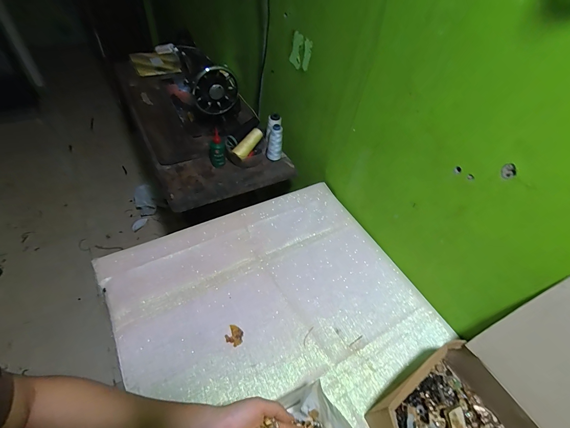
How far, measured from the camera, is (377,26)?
543 millimetres

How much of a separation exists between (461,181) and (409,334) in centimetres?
32.3

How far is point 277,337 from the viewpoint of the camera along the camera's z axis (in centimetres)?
57.1

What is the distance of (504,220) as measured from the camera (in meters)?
0.449

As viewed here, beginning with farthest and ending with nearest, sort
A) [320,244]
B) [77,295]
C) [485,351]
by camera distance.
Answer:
[77,295], [320,244], [485,351]

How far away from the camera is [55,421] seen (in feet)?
0.957

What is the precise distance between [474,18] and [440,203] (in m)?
0.292

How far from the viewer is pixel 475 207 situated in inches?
19.11

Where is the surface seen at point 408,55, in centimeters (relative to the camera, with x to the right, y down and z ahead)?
(21.8, -27.8, 50.8)

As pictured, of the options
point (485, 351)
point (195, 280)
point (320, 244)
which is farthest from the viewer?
point (320, 244)

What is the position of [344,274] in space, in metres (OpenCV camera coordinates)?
(0.139, 0.141, 0.675)

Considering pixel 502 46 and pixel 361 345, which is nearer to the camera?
pixel 502 46

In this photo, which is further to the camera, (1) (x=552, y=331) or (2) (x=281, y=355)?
(2) (x=281, y=355)

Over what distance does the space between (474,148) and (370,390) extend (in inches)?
18.01

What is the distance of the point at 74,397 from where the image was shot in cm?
30.9

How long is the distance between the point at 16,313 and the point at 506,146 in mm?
1726

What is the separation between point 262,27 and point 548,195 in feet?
2.545

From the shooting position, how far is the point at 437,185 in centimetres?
53.6

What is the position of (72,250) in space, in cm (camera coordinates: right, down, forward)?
(-103.2, 17.6, 140.2)

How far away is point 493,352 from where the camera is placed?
1.517 feet

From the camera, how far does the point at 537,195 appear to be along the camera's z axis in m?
0.403

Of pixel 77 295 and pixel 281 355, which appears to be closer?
pixel 281 355

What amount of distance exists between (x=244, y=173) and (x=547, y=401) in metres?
0.769
